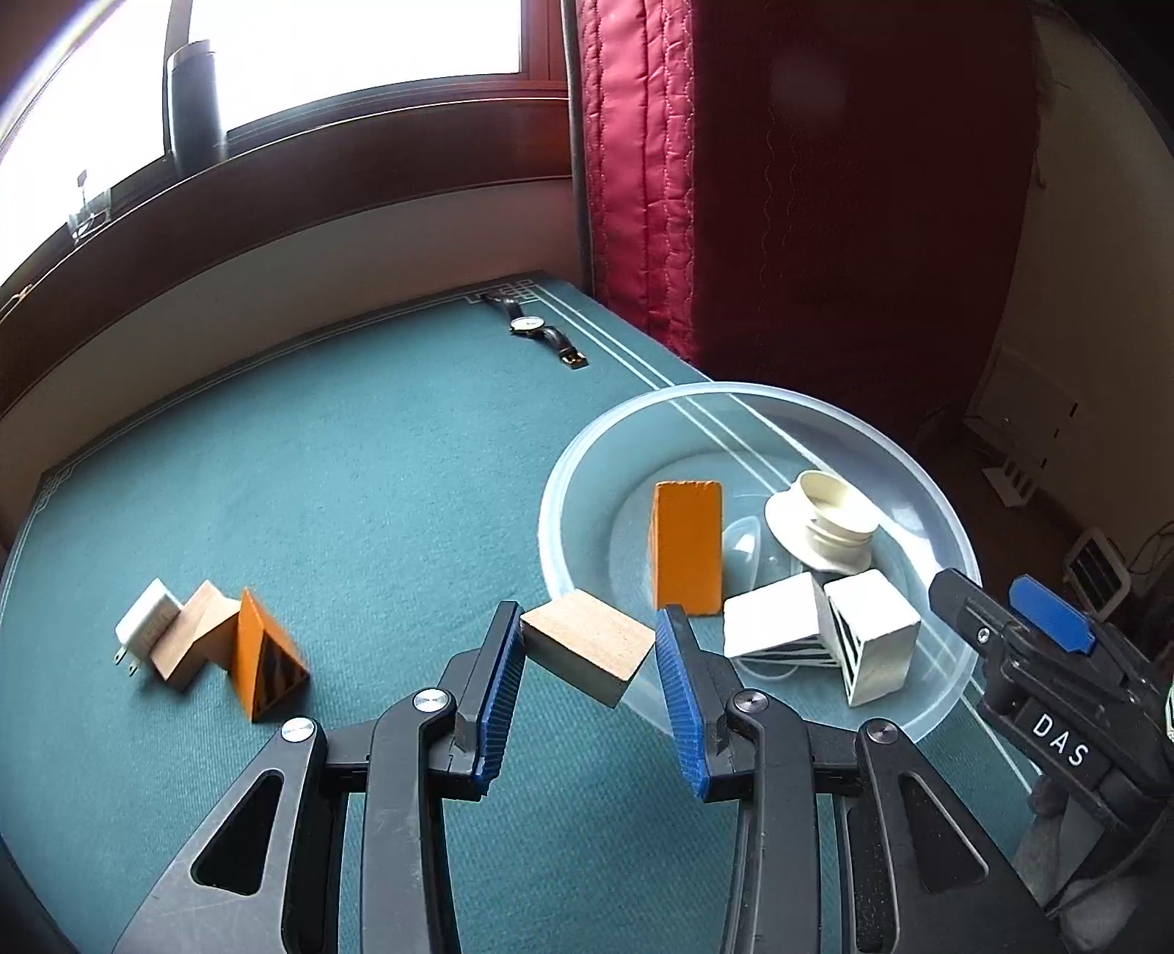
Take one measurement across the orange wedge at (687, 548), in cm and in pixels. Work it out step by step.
Actual size ≈ 3.2 cm
Edge pixels: (650, 548), (721, 548)
Size in the image = 721 - 650 = 71 px
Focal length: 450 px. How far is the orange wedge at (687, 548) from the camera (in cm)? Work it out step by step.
Depth = focal length * actual size / size in the image = 450 * 3.2 / 71 = 20.3 cm
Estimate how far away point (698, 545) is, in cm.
19.4
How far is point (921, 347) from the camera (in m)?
0.594
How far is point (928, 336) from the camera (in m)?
0.585
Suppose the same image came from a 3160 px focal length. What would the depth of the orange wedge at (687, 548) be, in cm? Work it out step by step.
Depth = focal length * actual size / size in the image = 3160 * 3.2 / 71 = 142.4 cm
